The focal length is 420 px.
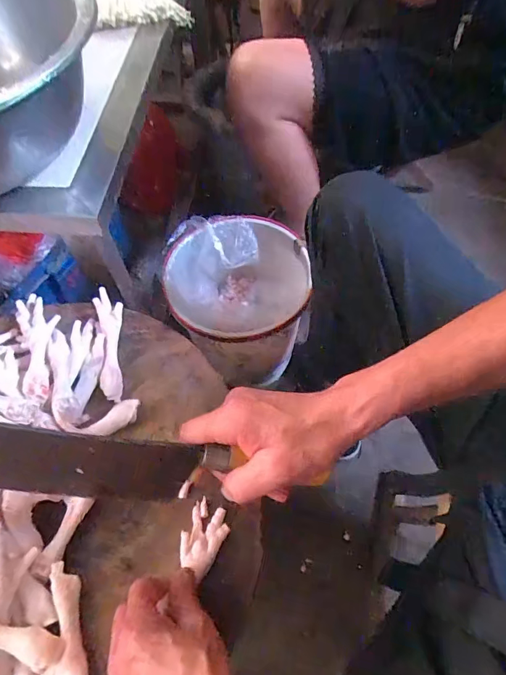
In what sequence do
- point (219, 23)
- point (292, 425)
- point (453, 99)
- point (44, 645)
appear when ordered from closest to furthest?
point (292, 425), point (44, 645), point (453, 99), point (219, 23)

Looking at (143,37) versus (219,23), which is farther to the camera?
(219,23)

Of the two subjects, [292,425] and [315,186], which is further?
[315,186]

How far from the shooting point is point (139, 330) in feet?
1.65

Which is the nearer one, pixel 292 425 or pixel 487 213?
pixel 292 425

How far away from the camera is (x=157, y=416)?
45.3 cm

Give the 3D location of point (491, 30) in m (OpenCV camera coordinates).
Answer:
(0.394, -0.508, 0.699)

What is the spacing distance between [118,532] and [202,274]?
51.9cm

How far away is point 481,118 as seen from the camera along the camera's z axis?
3.027 ft

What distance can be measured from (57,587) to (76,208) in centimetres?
34.1

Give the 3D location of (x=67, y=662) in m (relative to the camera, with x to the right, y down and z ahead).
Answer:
(-0.149, 0.261, 0.339)

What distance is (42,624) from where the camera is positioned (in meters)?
0.35

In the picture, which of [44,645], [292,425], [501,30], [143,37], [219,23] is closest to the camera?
[292,425]

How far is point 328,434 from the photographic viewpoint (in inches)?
11.29

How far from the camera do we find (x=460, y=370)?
0.31 m

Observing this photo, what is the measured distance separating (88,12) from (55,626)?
0.51 metres

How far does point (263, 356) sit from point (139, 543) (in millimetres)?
370

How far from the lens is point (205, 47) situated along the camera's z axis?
1.11 metres

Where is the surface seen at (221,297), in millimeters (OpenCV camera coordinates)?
(-60, -77, 803)

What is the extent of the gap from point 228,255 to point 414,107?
43.7cm

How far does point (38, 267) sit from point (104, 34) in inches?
14.86

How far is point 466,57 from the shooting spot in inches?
28.53

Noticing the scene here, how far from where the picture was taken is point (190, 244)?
0.73 meters
